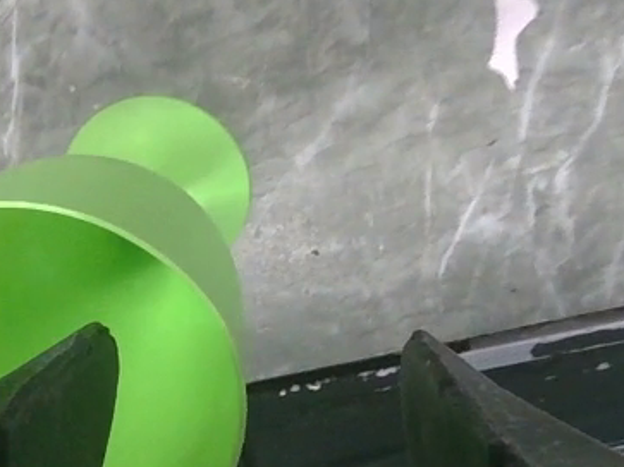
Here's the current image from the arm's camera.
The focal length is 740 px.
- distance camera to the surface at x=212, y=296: 5.5 in
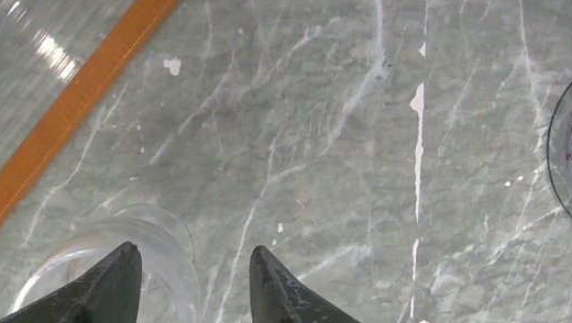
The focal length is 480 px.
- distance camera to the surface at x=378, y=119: 14.0 in
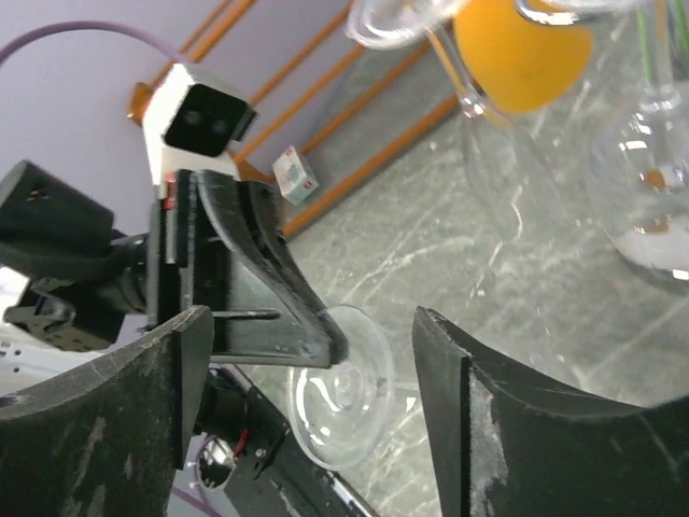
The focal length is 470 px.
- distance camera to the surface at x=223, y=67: 31.7 in
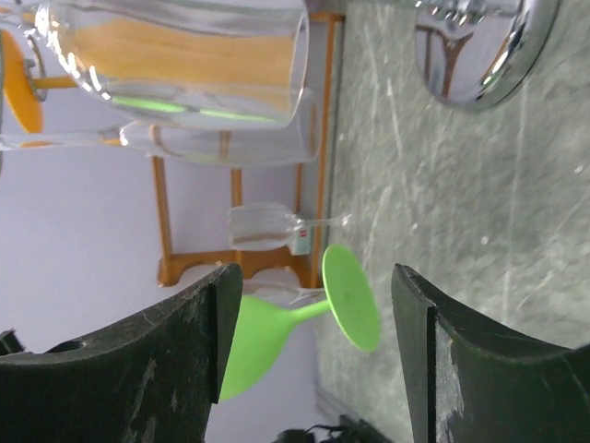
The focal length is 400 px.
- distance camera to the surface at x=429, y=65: 13.6 in
